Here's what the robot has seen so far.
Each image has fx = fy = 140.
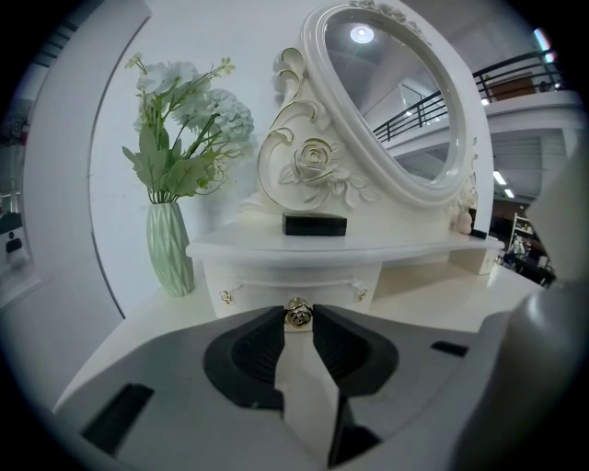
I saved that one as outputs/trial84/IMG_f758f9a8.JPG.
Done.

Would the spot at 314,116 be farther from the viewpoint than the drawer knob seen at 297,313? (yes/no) yes
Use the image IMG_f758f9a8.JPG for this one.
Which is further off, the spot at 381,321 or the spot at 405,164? the spot at 405,164
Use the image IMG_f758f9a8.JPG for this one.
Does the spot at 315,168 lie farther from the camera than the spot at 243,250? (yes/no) yes
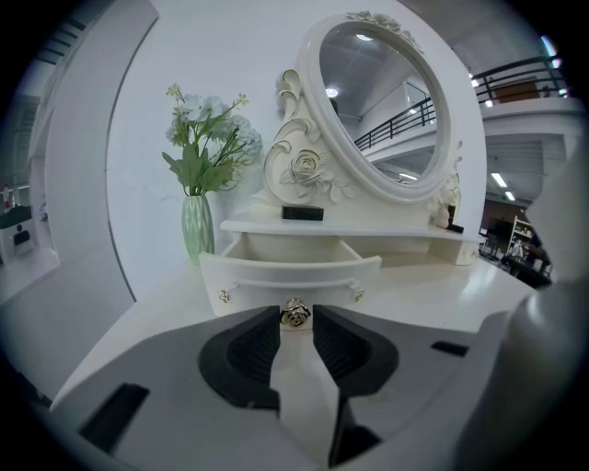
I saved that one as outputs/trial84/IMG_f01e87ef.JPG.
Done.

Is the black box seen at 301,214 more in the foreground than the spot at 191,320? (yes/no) no
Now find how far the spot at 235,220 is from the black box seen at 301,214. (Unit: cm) 9.5 cm
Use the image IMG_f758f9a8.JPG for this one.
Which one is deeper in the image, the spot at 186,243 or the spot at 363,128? the spot at 363,128
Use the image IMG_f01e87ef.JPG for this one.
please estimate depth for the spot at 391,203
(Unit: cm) 30.7 cm
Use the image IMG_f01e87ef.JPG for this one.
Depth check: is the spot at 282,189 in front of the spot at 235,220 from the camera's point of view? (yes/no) no
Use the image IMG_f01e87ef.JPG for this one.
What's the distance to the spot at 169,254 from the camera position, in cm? 32.2 cm
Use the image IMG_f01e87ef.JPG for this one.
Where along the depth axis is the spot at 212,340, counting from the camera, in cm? 4.9 cm
